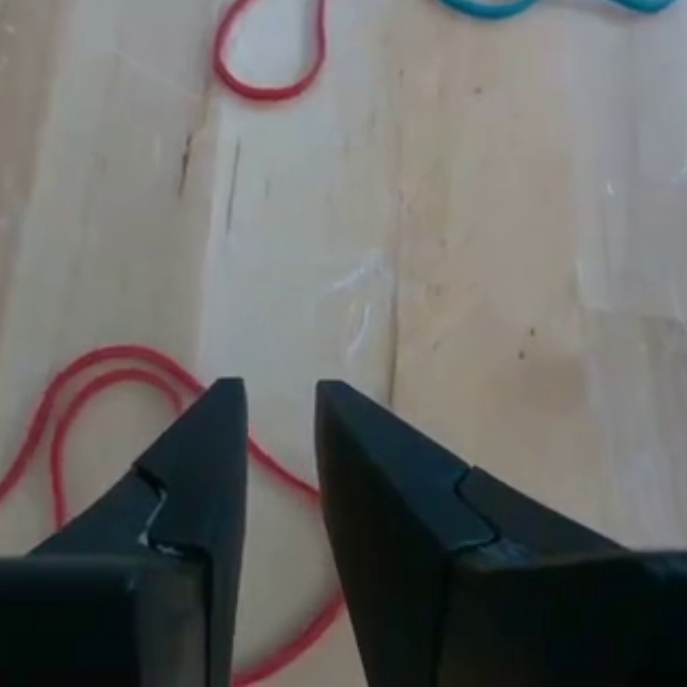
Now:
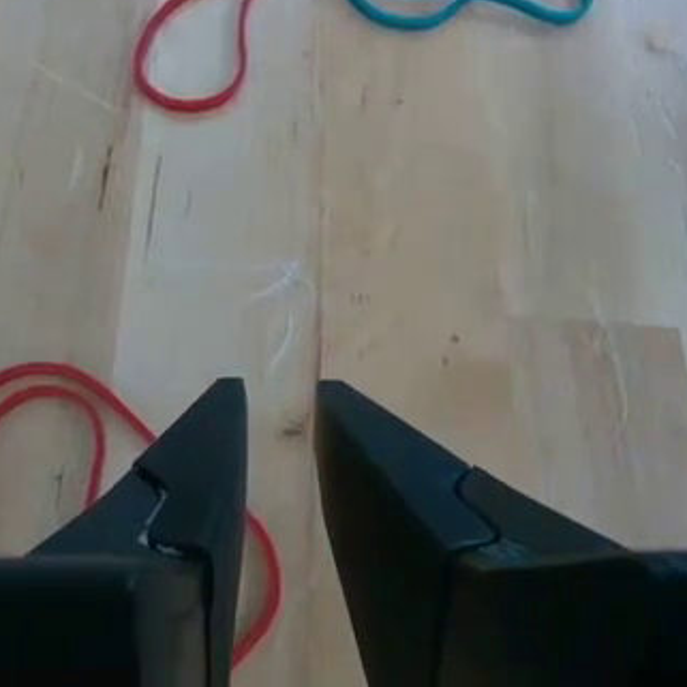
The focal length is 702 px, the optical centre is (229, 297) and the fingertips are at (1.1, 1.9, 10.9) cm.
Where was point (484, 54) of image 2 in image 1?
[568, 42]
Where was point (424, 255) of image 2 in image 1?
[502, 248]
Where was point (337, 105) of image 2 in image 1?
[415, 95]
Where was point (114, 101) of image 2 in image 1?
[194, 89]
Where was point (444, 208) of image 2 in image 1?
[522, 201]
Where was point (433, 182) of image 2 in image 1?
[512, 175]
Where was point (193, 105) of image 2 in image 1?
[272, 94]
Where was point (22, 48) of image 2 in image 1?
[103, 34]
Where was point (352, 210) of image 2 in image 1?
[429, 201]
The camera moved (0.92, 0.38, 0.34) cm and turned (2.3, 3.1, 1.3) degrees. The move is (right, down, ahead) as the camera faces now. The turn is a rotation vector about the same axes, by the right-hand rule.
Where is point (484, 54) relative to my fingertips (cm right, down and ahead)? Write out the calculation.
In image 1: (568, 42)
Lens distortion: small
Without the rotation = (568, 42) rotated by (-2.3, -3.1, -1.3) degrees = (513, 72)
Shift in x = 513 - 484 = 29 px
Pixels from centre = 513 - 229 = 284 px
Depth = (focal length · move right - pixels from centre · move ahead) / shift = (702 · 0.92 - 284 · 0.34) / 29 = (645.84 - 96.56) / 29 = 549.28 / 29 = 18.9 cm
Right of the camera = (x - centre x) · depth / focal length = (484 - 229) · 18.9 / 702 = 6.9 cm
Down from the camera = (y - centre y) · depth / focal length = (54 - 297) · 18.9 / 702 = -6.5 cm
From the fingertips = (right, down, depth) - fingertips = (6.9, -6.5, 18.9) - (1.1, 1.9, 10.9) = (5.8, -8.4, 8.0) cm
Between the fingers? no
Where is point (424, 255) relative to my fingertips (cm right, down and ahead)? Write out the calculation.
In image 1: (502, 248)
Lens distortion: small
Without the rotation = (502, 248) rotated by (-2.3, -3.1, -1.3) degrees = (458, 271)
Shift in x = 458 - 424 = 34 px
Pixels from centre = 458 - 229 = 229 px
Depth = (focal length · move right - pixels from centre · move ahead) / shift = (702 · 0.92 - 229 · 0.34) / 34 = (645.84 - 77.86) / 34 = 567.98 / 34 = 16.7 cm
Right of the camera = (x - centre x) · depth / focal length = (424 - 229) · 16.7 / 702 = 4.6 cm
Down from the camera = (y - centre y) · depth / focal length = (255 - 297) · 16.7 / 702 = -1.0 cm
From the fingertips = (right, down, depth) - fingertips = (4.6, -1.0, 16.7) - (1.1, 1.9, 10.9) = (3.5, -2.9, 5.8) cm
Between the fingers? no
